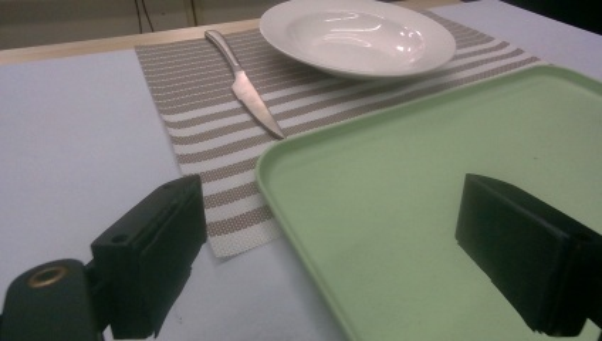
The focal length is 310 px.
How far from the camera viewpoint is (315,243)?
18.0 cm

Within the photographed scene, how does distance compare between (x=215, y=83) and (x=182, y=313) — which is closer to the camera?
(x=182, y=313)

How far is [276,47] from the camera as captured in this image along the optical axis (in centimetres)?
28.8

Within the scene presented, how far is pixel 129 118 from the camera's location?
0.834 ft

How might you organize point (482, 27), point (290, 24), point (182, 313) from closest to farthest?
1. point (182, 313)
2. point (290, 24)
3. point (482, 27)

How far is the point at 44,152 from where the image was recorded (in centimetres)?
22.0

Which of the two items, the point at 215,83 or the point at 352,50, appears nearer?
the point at 215,83

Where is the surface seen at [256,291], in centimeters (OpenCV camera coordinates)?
(-2.3, 6.3, 16.1)

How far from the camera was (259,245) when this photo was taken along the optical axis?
180 millimetres

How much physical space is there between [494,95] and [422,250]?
0.717ft

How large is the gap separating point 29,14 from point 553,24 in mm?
1418

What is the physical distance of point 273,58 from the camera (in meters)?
0.346

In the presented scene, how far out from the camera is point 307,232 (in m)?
0.185

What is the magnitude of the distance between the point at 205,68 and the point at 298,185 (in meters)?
0.189

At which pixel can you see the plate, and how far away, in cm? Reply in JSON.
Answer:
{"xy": [355, 34], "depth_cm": 39.0}

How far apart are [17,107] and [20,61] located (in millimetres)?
89

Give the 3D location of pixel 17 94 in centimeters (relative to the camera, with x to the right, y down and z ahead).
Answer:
(-24.8, -6.7, 26.7)

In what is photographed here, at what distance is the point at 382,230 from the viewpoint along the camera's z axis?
0.621 ft
